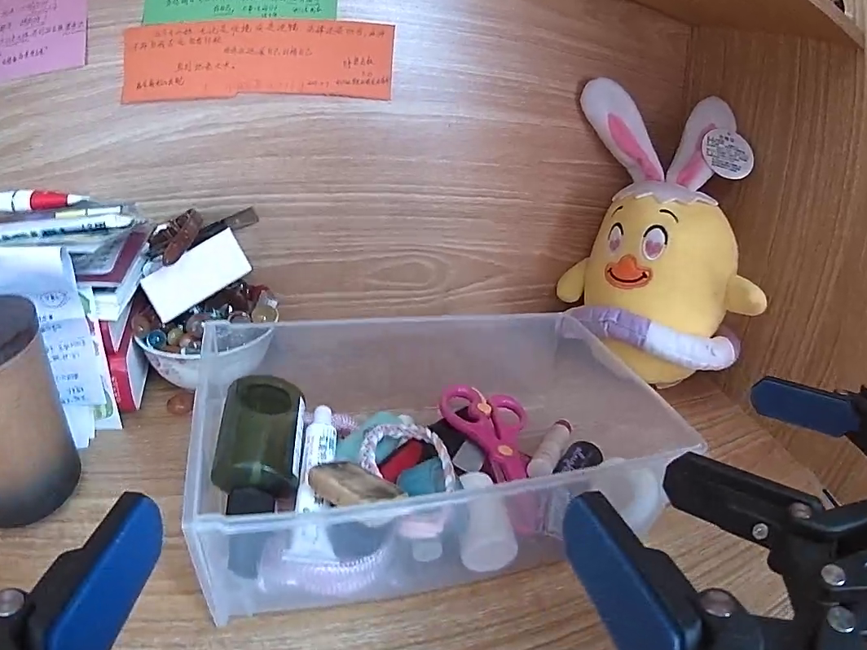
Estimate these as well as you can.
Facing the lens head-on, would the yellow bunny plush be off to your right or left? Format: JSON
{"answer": "left"}
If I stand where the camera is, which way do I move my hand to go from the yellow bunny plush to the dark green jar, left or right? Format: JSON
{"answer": "left"}
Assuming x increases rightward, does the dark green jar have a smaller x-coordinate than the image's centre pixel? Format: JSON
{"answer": "yes"}
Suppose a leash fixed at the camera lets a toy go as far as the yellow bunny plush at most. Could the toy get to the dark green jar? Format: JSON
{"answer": "yes"}
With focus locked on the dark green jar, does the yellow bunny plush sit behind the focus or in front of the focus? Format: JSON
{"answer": "behind the focus"}
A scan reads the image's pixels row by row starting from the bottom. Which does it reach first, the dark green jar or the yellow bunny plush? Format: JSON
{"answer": "the dark green jar"}
